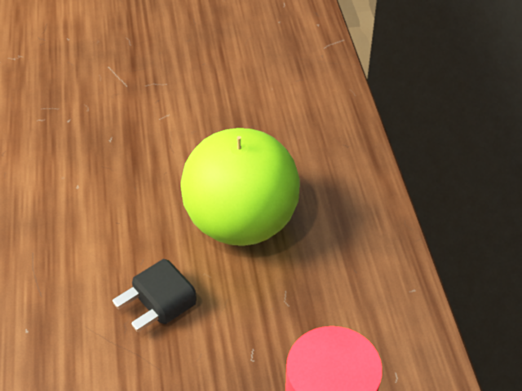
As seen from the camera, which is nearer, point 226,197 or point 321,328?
point 321,328

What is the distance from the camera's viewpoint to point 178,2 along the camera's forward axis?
0.774 meters

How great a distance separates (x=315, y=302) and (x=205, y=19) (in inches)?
12.27

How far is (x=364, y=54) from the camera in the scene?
2094mm

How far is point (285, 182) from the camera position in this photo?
1.814 ft

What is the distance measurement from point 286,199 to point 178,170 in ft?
0.384

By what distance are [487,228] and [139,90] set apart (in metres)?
0.775

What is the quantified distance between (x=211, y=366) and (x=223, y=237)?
84 millimetres

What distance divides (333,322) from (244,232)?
82mm

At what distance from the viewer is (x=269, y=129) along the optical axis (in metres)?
0.668

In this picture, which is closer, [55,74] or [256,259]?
[256,259]

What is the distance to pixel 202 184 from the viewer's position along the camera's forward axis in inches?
21.56

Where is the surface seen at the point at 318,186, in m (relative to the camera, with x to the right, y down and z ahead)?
(0.042, -0.006, 0.628)

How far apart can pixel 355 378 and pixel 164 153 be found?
1.334ft

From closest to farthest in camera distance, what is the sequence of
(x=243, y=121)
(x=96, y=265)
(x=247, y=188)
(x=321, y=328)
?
(x=321, y=328), (x=247, y=188), (x=96, y=265), (x=243, y=121)

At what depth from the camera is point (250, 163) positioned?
21.46 inches

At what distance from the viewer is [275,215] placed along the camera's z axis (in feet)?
1.814

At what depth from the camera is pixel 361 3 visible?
2229 millimetres

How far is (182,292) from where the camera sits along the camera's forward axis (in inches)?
21.40

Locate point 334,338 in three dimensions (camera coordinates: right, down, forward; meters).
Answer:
(0.024, 0.046, 0.277)

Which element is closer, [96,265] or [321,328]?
[321,328]

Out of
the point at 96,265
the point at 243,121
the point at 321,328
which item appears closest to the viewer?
the point at 321,328

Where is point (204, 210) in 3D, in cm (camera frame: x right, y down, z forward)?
(-3.6, 1.0, 55.1)
